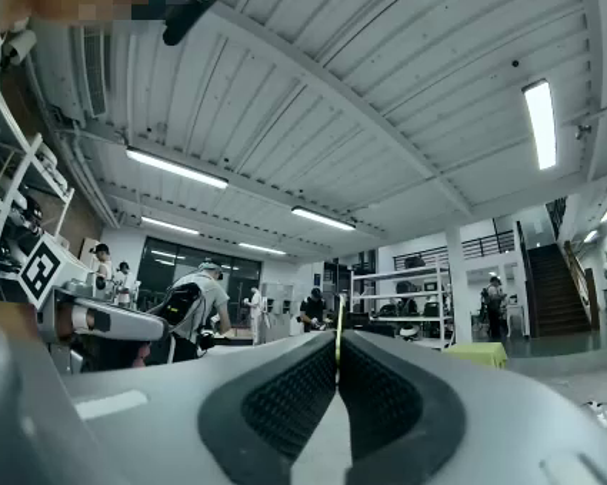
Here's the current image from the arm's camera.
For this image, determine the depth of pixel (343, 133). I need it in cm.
237.2 centimeters
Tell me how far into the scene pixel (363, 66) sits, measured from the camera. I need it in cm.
153.4 centimeters
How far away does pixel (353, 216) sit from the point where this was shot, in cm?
428.0 centimeters
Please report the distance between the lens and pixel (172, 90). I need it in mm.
2005 millimeters
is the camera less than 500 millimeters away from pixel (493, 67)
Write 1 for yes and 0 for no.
0
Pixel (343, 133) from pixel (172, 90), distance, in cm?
208.3 centimeters
